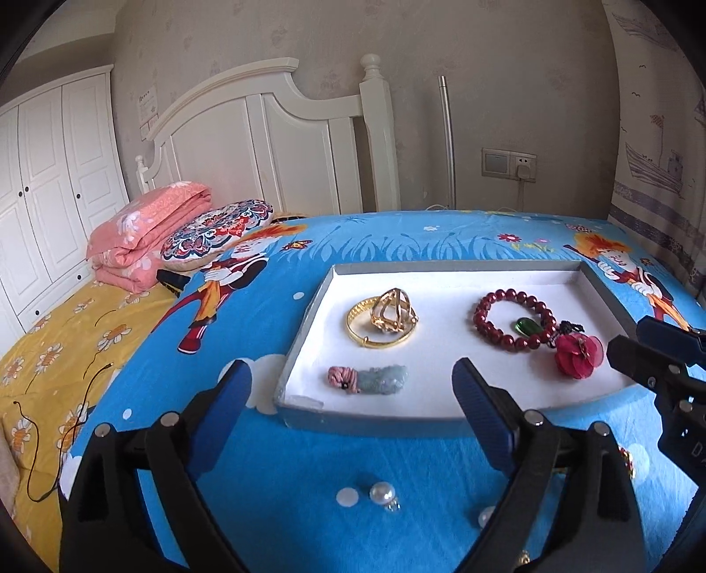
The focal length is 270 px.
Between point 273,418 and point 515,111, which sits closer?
point 273,418

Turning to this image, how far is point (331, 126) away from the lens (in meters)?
0.737

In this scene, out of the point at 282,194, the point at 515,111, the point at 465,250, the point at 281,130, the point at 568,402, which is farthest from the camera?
the point at 282,194

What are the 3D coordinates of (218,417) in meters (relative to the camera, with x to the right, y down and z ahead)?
(-0.045, 0.043, 0.077)

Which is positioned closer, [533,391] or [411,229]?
[533,391]

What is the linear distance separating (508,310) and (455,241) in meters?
0.167

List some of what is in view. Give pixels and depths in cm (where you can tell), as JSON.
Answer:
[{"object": "bed", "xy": [375, 463], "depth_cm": 13.7}, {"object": "white tray", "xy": [441, 408], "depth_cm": 16.0}, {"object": "red bead bracelet", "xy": [514, 320]}, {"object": "pearl earring", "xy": [383, 493], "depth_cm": 11.3}, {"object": "jade pendant", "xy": [369, 380], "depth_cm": 17.5}]

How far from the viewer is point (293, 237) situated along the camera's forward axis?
1.417ft

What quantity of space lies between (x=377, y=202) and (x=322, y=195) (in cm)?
19.9

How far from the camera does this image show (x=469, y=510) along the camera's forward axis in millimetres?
101

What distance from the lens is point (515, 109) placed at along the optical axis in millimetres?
544

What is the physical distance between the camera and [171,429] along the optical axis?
0.060m

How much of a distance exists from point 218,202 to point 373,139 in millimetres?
758

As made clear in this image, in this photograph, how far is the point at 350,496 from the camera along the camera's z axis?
121mm

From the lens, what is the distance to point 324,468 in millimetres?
138

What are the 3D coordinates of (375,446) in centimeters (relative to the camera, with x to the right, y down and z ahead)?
(1.4, 9.6, 14.7)

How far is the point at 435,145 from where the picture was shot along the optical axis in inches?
27.71

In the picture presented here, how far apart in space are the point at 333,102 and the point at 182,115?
78.4 centimetres
